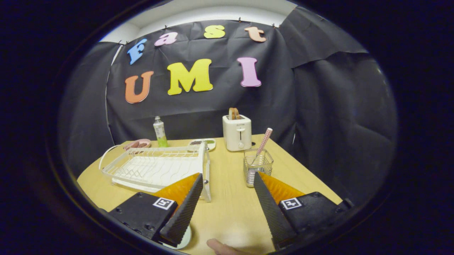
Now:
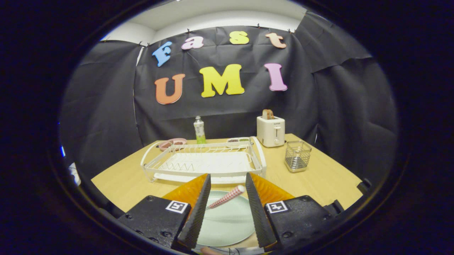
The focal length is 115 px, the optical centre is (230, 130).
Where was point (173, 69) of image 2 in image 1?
[144, 67]
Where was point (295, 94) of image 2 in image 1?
[271, 90]
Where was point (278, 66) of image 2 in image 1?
[253, 60]
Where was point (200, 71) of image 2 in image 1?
[168, 67]
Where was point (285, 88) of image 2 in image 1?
[259, 83]
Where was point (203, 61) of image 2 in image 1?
[173, 57]
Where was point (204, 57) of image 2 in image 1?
[175, 52]
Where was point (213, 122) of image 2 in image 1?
[179, 122]
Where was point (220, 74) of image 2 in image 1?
[188, 70]
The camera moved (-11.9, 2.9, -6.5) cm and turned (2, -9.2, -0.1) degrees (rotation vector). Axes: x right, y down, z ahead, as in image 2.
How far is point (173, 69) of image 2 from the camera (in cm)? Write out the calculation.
In image 1: (144, 67)
Lens distortion: too large to triangulate
Estimated depth ≈ 79.4 cm
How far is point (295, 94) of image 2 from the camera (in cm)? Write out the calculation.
In image 1: (271, 90)
Lens distortion: too large to triangulate
Estimated depth ≈ 84.0 cm
